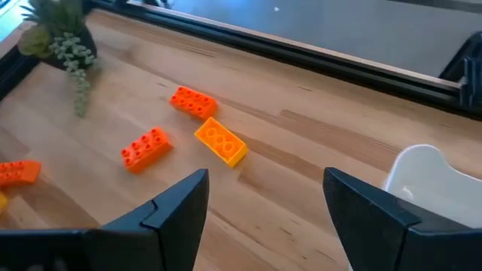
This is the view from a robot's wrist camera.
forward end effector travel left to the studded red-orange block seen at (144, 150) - 20.2 centimeters
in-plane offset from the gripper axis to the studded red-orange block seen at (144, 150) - left by 14.6 centimeters; down by 7.8 centimeters
